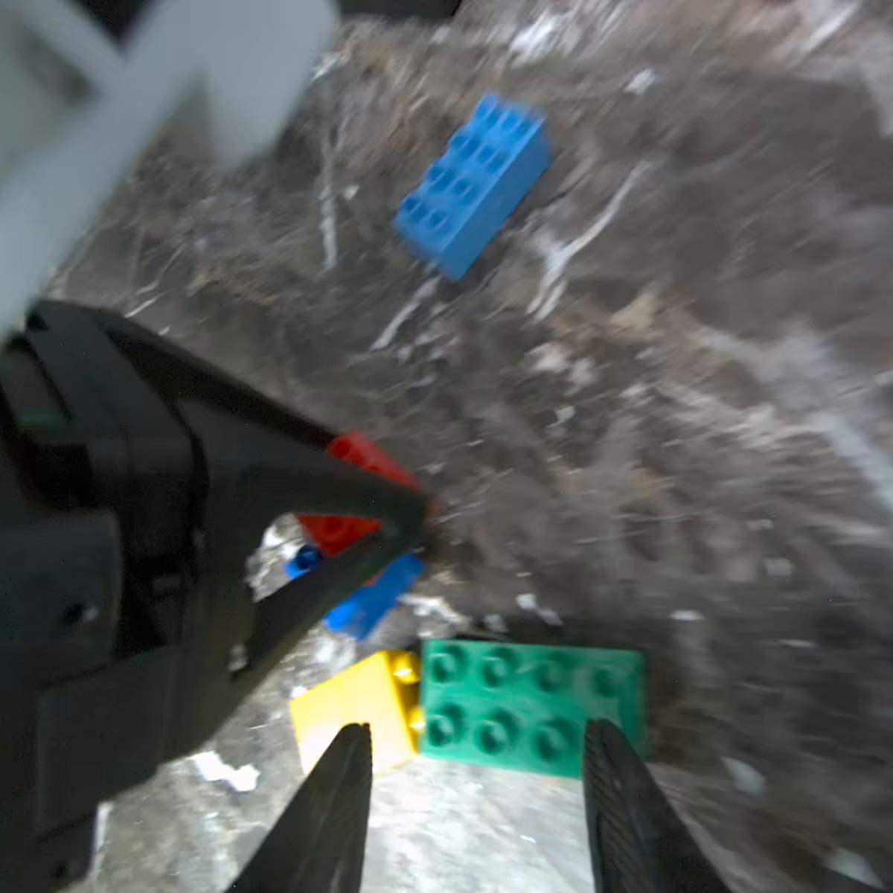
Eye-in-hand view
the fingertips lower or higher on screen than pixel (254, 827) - higher
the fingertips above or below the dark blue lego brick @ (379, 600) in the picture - below
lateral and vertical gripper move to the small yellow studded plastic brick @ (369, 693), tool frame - 3.4 centimetres left, then 5.1 centimetres down
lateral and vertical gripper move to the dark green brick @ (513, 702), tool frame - 1.2 centimetres right, then 3.7 centimetres down
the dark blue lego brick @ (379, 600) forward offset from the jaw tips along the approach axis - 6.5 centimetres
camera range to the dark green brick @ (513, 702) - 14.6 centimetres
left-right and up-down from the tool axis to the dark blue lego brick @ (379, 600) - 3.0 centimetres left, then 2.5 centimetres down
